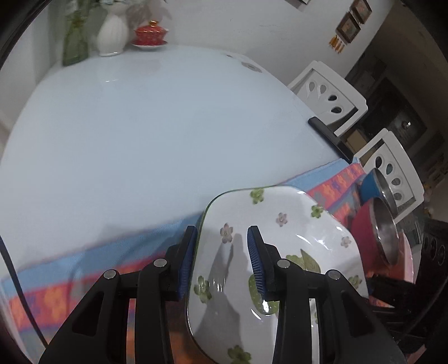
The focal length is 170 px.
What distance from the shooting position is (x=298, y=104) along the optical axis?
450mm

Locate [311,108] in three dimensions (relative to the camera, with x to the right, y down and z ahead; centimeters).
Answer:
(40.8, -35.7, 65.5)

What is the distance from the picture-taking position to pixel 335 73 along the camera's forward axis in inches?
20.67

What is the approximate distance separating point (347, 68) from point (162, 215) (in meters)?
1.683

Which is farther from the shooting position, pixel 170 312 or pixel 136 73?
pixel 136 73

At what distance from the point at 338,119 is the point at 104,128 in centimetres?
78.7

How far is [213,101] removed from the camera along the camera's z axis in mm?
277

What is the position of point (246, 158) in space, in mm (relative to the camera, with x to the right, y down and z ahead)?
(32, -38, 222)

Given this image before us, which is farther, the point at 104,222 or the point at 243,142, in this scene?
the point at 243,142

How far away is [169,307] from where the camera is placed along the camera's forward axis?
0.099 metres

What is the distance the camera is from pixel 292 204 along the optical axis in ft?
0.560

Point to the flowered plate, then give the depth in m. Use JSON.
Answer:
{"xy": [280, 238], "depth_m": 0.159}

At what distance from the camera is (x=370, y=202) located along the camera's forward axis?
17.6 cm

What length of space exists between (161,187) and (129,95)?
0.183 metres

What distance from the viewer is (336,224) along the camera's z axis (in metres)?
0.165

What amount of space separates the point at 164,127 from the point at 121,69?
0.786 feet

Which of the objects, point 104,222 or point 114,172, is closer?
point 104,222

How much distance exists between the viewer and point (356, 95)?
479 millimetres
